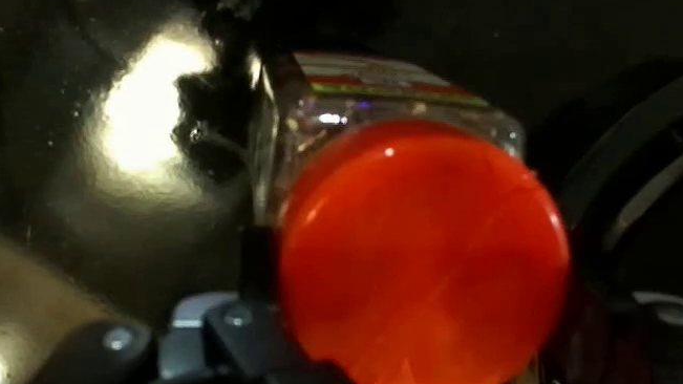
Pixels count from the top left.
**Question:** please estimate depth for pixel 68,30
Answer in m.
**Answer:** Estimated at 0.265 m.

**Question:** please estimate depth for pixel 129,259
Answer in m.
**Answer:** Estimated at 0.291 m.

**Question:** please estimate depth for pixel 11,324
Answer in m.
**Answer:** Estimated at 0.291 m.

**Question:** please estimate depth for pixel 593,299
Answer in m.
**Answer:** Estimated at 0.142 m.

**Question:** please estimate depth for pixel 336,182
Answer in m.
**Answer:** Estimated at 0.137 m.

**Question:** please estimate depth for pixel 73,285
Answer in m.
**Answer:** Estimated at 0.290 m.

